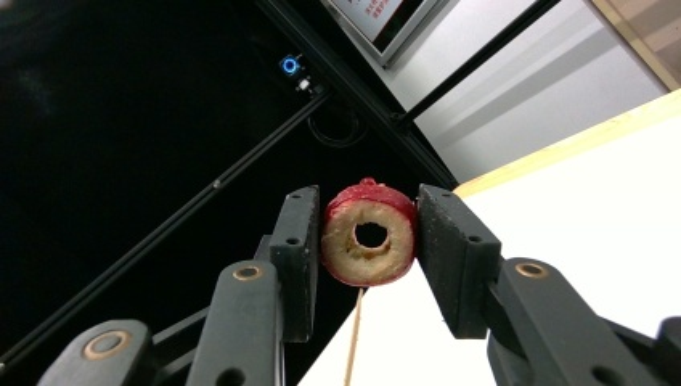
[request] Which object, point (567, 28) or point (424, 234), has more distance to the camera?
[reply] point (567, 28)
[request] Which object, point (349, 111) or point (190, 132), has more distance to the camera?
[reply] point (349, 111)
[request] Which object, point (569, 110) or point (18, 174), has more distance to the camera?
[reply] point (569, 110)
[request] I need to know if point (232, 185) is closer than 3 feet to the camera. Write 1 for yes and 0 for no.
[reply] 0
